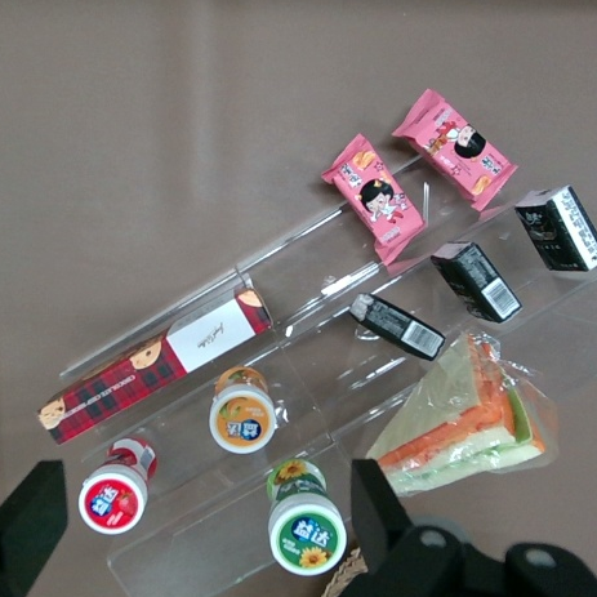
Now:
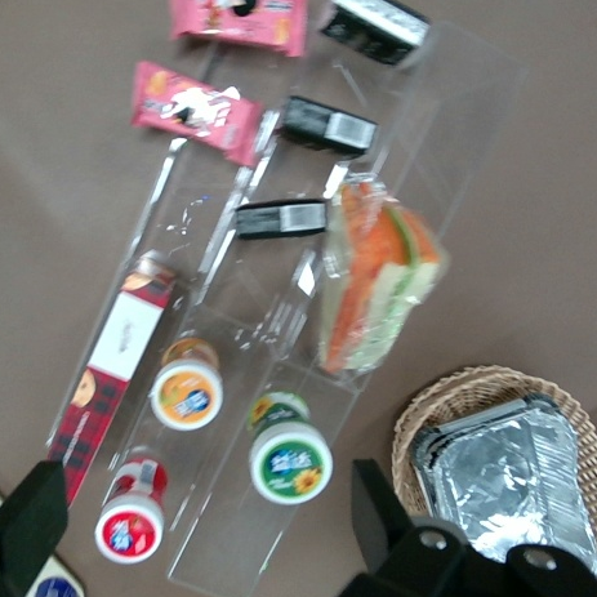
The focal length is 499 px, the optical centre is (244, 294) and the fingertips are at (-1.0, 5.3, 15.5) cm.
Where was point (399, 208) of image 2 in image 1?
[516, 385]
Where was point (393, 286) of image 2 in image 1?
[487, 446]
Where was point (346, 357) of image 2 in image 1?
[392, 473]
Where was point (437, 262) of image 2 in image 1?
[543, 451]
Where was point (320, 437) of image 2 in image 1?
[344, 528]
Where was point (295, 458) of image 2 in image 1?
[317, 533]
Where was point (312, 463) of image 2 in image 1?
[326, 546]
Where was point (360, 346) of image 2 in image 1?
[411, 471]
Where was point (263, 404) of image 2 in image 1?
[297, 467]
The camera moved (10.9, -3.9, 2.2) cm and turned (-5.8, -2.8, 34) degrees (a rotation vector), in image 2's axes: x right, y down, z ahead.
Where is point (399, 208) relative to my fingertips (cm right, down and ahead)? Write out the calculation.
Match in image 1: (516, 385)
Lens distortion: small
Corrected for the turn = (516, 385) rotated by (5.8, 2.8, -34) degrees = (538, 159)
Parallax in x = 538 - 399 = 139 px
Pixels from centre = 538 - 244 = 294 px
Depth = (focal length · move right - pixels from centre · move ahead) / parallax = (499 · 10.9 - 294 · 2.2) / 139 = (5439.1 - 646.8) / 139 = 4792.3 / 139 = 34.5 cm
Right of the camera = (x - centre x) · depth / focal length = (399 - 244) · 34.5 / 499 = 10.7 cm
Down from the camera = (y - centre y) · depth / focal length = (208 - 294) · 34.5 / 499 = -5.9 cm
Offset = (right, down, depth) - fingertips = (10.7, -5.9, 34.5) - (-1.0, 5.3, 15.5) = (11.7, -11.2, 19.0) cm
Is that point where the fingertips would close? no
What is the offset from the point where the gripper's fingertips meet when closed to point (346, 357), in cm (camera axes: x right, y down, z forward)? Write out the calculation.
Match in image 1: (392, 473)
Lens distortion: small
Corrected for the turn = (392, 473) rotated by (5.8, 2.8, -34) degrees = (475, 305)
Parallax in x = 475 - 346 = 129 px
Pixels from centre = 475 - 244 = 231 px
Depth = (focal length · move right - pixels from centre · move ahead) / parallax = (499 · 10.9 - 231 · 2.2) / 129 = (5439.1 - 508.2) / 129 = 4930.9 / 129 = 38.2 cm
Right of the camera = (x - centre x) · depth / focal length = (346 - 244) · 38.2 / 499 = 7.8 cm
Down from the camera = (y - centre y) · depth / focal length = (357 - 294) · 38.2 / 499 = 4.8 cm
Offset = (right, down, depth) - fingertips = (7.8, 4.8, 38.2) - (-1.0, 5.3, 15.5) = (8.8, -0.5, 22.7) cm
Is that point where the fingertips would close? no
